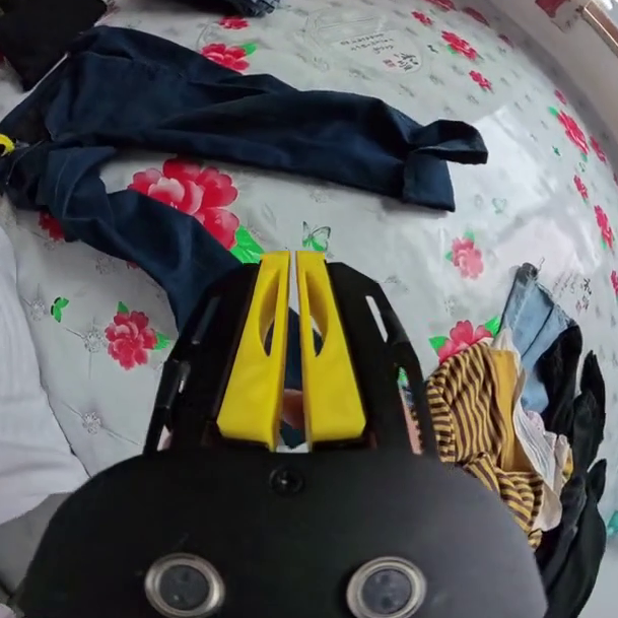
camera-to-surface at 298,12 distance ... 0.49 metres
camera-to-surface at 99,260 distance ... 0.36 metres
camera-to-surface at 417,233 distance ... 0.47 metres
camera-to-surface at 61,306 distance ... 0.34 metres
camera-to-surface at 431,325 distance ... 0.46 metres
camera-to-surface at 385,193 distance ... 0.46 metres
